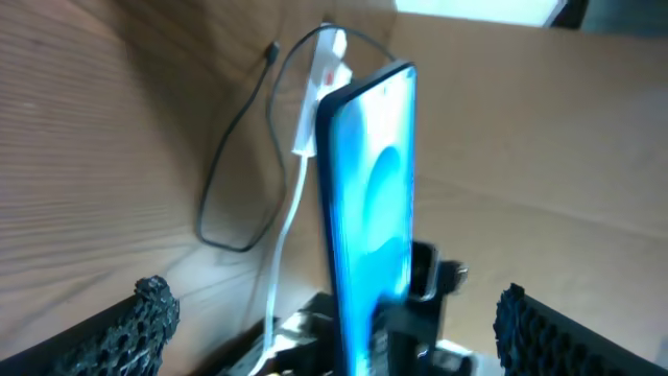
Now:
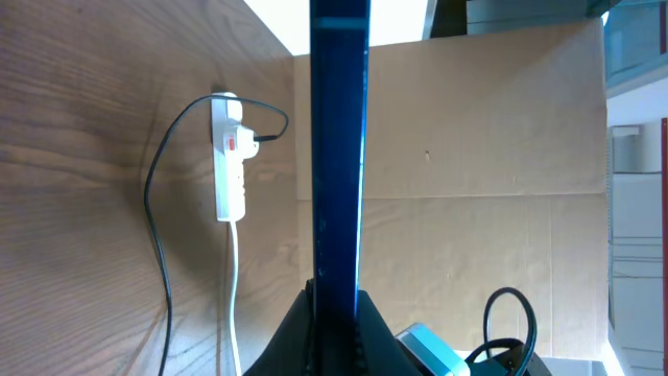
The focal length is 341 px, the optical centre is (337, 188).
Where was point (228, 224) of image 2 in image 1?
[299, 158]
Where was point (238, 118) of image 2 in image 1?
[340, 55]
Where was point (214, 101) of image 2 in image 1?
[323, 32]
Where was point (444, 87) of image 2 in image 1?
[549, 84]
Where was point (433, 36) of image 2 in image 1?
[554, 24]
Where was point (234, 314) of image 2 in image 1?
[280, 246]
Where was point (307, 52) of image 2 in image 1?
[412, 11]
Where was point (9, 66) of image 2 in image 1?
out of view
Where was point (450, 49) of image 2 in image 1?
[571, 45]
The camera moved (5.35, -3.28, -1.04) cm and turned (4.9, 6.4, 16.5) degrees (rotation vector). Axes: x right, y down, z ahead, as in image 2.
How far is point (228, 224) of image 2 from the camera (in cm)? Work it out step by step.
Same point in image 1: (299, 158)
Lens distortion: small
With the camera's turn undone = (299, 158) rotated by (-4.9, -6.4, -16.5) degrees = (258, 204)
Disparity in x = 258 - 228 = 30 px
Pixels from centre = 258 - 337 = -79 px
Depth = (focal length * move right - pixels from centre * move ahead) / disparity = (341 * 5.35 - (-79) * (-1.04)) / 30 = (1824.35 - 82.16) / 30 = 1742.19 / 30 = 58.1 cm
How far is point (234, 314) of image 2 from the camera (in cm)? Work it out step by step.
Same point in image 1: (280, 246)
Lens distortion: small
With the camera's turn undone = (280, 246) rotated by (-4.9, -6.4, -16.5) degrees = (263, 298)
Disparity in x = 263 - 234 = 29 px
Pixels from centre = 263 - 337 = -74 px
Depth = (focal length * move right - pixels from centre * move ahead) / disparity = (341 * 5.35 - (-74) * (-1.04)) / 29 = (1824.35 - 76.96) / 29 = 1747.39 / 29 = 60.3 cm
